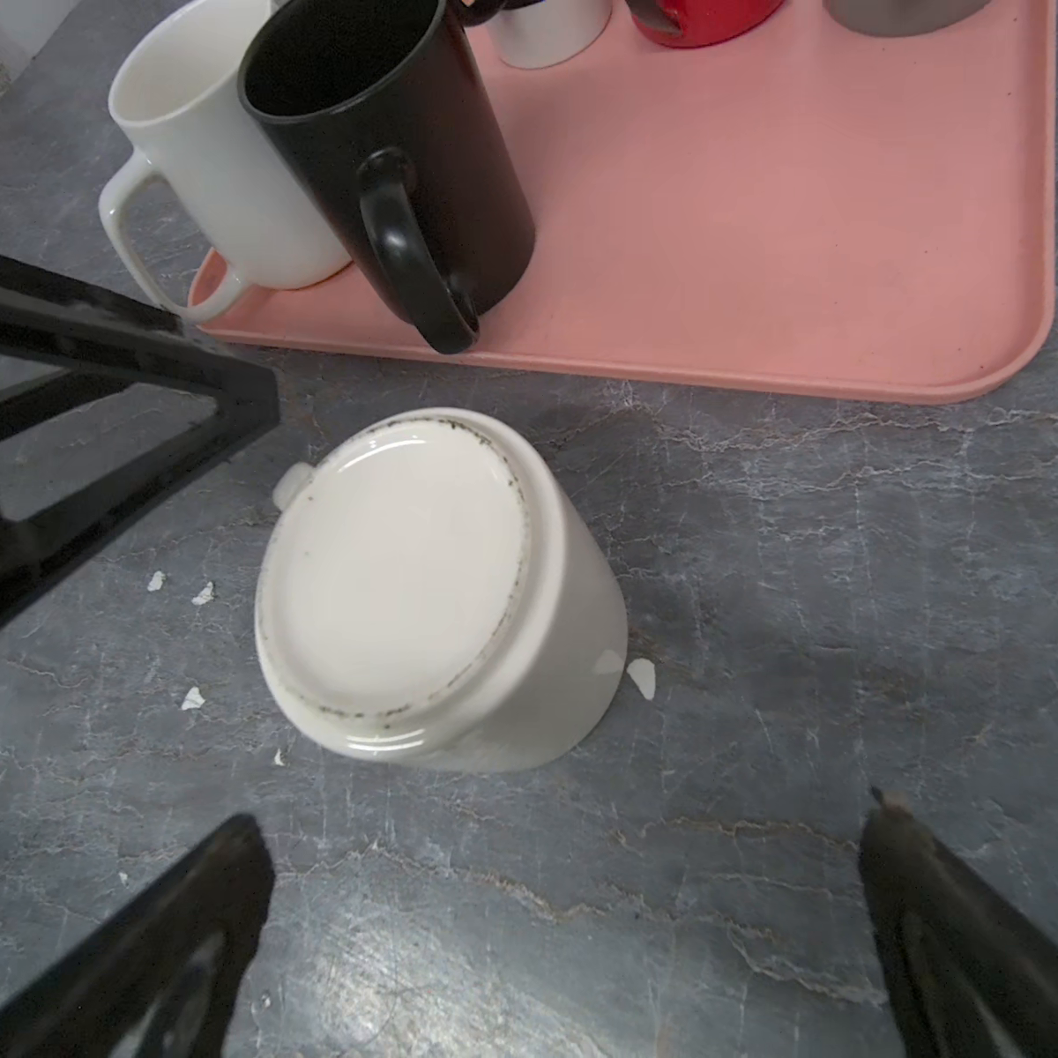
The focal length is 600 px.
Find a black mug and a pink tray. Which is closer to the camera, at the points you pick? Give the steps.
Black mug: at (342, 119), depth ~ 19.0 cm
Pink tray: at (789, 192), depth ~ 24.7 cm
Compare the depths: 19.0 < 24.7
Answer: black mug
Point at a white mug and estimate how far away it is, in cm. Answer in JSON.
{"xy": [201, 148], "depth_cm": 24.2}
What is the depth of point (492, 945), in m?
0.176
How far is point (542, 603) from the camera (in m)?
0.129
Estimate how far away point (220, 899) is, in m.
0.083
